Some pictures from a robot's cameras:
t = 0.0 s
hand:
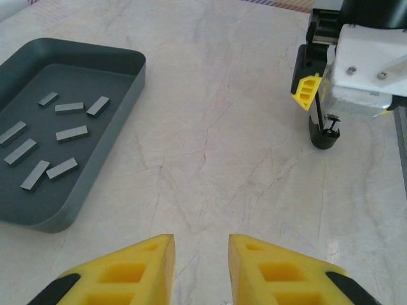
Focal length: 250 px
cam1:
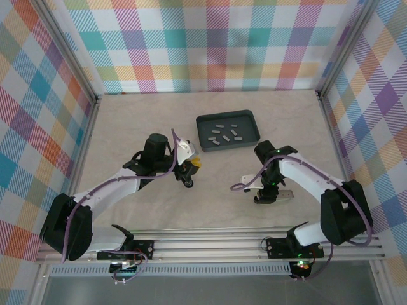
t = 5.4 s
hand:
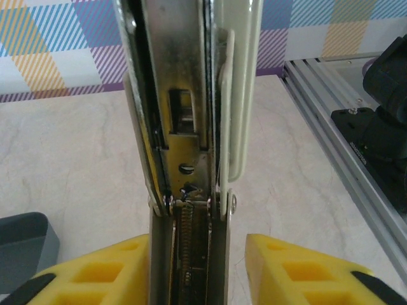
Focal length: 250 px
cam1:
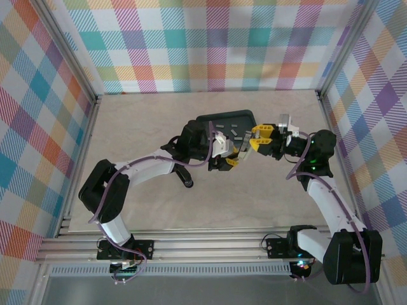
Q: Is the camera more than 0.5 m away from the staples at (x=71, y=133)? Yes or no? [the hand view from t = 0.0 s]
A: no
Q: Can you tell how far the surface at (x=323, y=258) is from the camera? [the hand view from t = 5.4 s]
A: approximately 0.070 m
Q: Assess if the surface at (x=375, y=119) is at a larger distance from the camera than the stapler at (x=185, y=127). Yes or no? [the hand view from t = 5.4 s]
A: yes
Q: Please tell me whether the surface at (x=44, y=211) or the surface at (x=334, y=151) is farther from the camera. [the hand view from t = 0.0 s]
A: the surface at (x=334, y=151)
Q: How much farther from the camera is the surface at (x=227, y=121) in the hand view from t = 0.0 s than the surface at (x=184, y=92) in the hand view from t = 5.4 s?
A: 0.282 m
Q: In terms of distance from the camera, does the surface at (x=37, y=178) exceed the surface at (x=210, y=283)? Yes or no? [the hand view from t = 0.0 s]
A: yes
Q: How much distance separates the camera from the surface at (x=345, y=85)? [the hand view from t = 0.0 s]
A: approximately 0.179 m
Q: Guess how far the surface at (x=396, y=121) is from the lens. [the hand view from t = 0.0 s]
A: approximately 0.358 m
